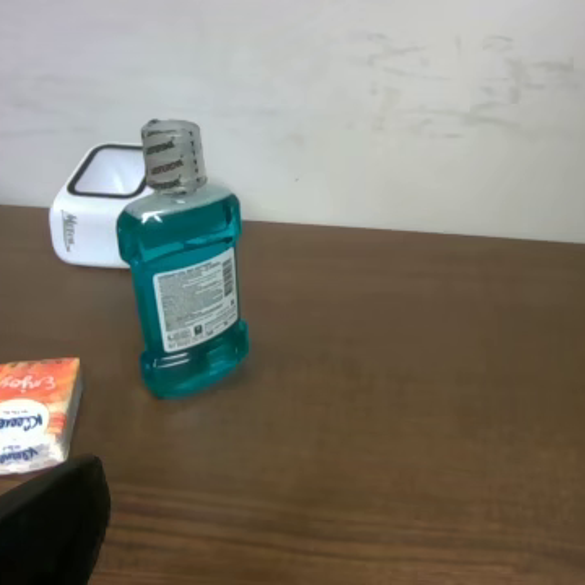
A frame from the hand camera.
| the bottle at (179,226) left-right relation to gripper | Left |
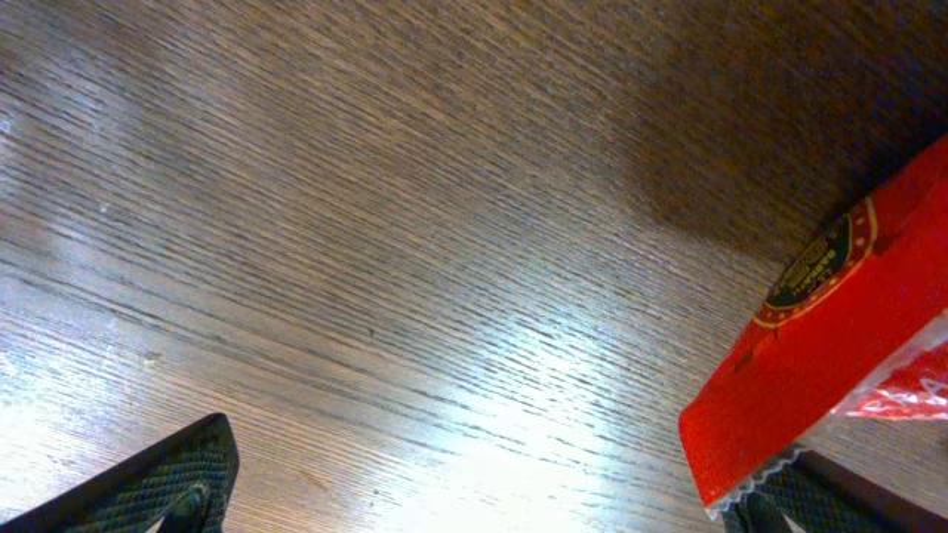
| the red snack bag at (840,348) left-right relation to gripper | Right |
